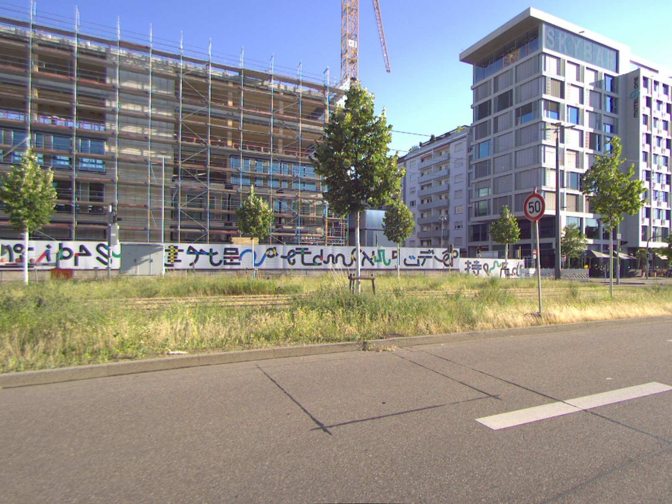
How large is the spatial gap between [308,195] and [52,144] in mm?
23111

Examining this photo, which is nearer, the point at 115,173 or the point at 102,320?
the point at 102,320

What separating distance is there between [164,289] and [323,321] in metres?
11.6

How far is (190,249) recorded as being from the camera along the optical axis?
116ft

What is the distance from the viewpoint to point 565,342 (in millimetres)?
6884

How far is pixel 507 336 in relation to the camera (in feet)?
24.0

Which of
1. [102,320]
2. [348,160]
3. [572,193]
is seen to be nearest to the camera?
[102,320]

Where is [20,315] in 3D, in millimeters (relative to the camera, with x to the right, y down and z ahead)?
(-4865, 948, 6740)

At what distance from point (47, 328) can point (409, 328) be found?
18.4 feet

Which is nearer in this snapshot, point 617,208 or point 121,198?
point 617,208

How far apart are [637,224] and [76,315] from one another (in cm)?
7644

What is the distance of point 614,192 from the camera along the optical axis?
13736mm

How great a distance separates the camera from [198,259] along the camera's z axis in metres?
35.6

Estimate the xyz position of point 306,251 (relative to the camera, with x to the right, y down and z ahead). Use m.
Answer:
(-2.60, 0.00, 37.96)

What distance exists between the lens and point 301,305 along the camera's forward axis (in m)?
8.83

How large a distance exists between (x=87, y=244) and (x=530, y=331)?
111ft

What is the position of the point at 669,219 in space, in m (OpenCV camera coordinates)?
(55.78, -5.28, 65.60)

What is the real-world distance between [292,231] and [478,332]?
125 feet

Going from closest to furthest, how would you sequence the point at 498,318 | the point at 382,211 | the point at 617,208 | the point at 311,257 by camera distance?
the point at 498,318 < the point at 617,208 < the point at 382,211 < the point at 311,257

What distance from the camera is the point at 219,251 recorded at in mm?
35998

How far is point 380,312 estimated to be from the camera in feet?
28.0

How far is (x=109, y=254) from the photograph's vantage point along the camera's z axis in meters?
33.3
